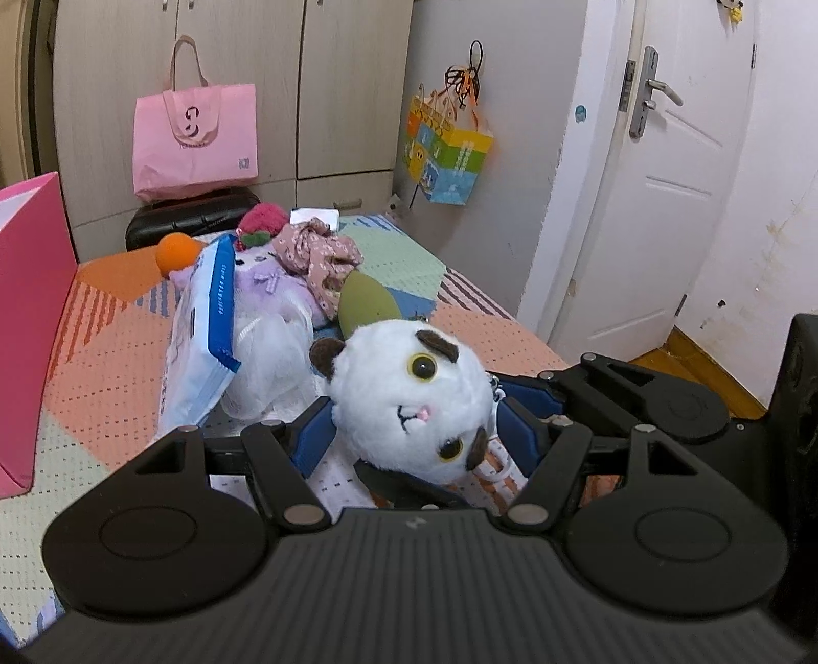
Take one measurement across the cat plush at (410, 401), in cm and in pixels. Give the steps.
Real span: about 6.3 cm
Edges: (338, 429), (485, 374)
Apparent span = sqrt((485 - 338)^2 + (429 - 374)^2) = 157 px
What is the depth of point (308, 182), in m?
1.10
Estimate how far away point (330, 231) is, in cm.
31.0
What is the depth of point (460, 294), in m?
0.34
